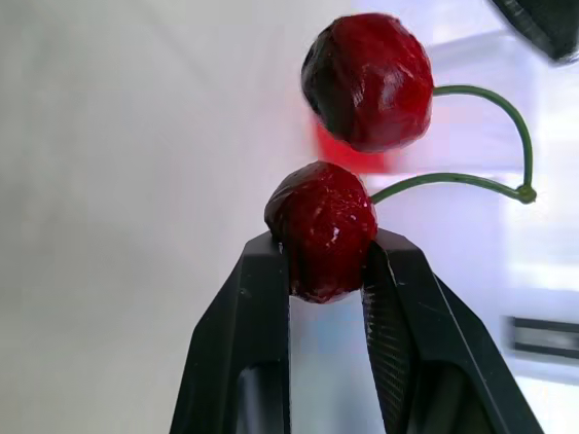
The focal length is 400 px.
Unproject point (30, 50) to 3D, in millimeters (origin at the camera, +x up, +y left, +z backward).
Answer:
(91, 143, -215)

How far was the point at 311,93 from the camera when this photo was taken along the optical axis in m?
0.095

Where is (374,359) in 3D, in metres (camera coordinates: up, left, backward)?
(-0.028, -0.017, -0.081)

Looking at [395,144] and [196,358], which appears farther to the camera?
[395,144]

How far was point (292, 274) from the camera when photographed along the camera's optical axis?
87mm

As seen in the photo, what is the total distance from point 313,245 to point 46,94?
0.703ft

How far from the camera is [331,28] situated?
89 millimetres

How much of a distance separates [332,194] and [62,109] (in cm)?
21.3

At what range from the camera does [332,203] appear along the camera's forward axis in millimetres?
84

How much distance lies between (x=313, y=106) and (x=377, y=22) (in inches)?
0.92

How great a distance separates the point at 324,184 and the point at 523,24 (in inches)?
2.73

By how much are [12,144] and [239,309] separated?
0.204 meters

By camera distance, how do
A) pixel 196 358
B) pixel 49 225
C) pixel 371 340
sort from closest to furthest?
pixel 196 358 < pixel 371 340 < pixel 49 225

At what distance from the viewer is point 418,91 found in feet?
0.285

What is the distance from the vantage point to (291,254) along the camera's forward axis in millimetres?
85

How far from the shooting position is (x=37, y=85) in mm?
219

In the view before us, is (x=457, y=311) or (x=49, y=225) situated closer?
(x=457, y=311)

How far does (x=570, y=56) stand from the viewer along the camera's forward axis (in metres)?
0.101

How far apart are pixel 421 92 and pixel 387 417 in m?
0.066

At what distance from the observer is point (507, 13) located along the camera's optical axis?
0.101m

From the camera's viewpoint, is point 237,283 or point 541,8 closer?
point 237,283

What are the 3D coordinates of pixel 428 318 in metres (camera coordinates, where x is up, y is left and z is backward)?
(-0.016, -0.022, -0.064)

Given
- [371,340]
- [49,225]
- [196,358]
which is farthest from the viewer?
[49,225]
